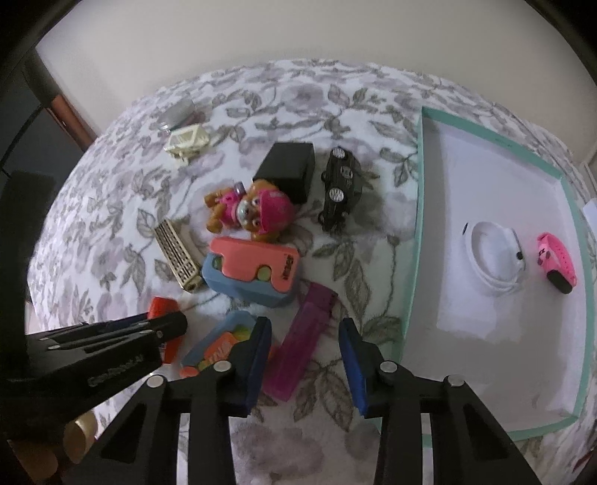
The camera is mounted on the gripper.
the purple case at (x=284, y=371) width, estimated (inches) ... 0.8
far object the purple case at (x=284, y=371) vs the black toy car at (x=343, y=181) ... black toy car
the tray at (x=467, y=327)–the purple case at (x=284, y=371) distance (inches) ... 5.1
